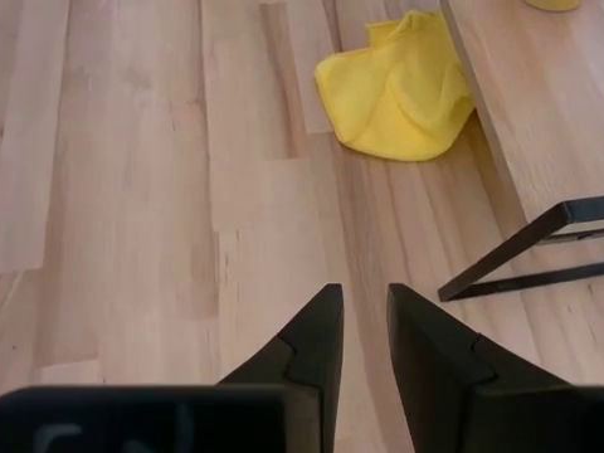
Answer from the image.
Prompt: Is the yellow cloth at column 391, row 86 leftward or rightward of the gripper?
Response: right

Prompt: How far above or below the gripper's pointing line does the yellow cloth at column 391, row 86 sit in the in-hand camera?
Response: 1.8 in up

Prompt: How far forward is the yellow cloth at column 391, row 86, measured from the fingertips along where the gripper points?
Response: roughly 13.5 in

